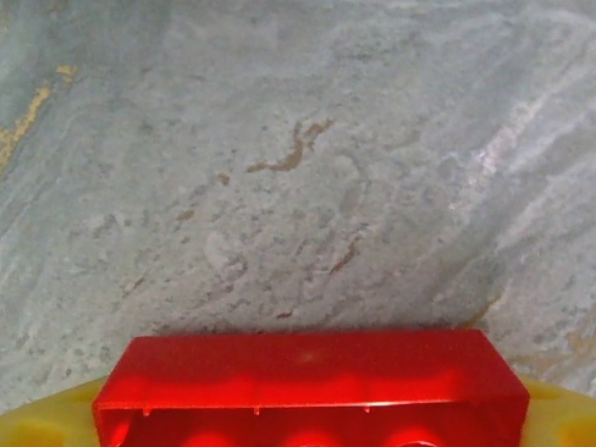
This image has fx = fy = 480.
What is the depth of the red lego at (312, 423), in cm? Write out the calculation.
Physical size ≈ 6.3 cm
Edge pixels: (97, 423), (522, 423)
Apparent size = 522 − 97 = 425 px
Depth = focal length × physical size ÷ apparent size = 480 × 6.3 ÷ 425 = 7.1 cm
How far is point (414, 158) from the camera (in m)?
0.083
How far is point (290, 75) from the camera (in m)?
0.078
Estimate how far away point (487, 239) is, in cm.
8.7
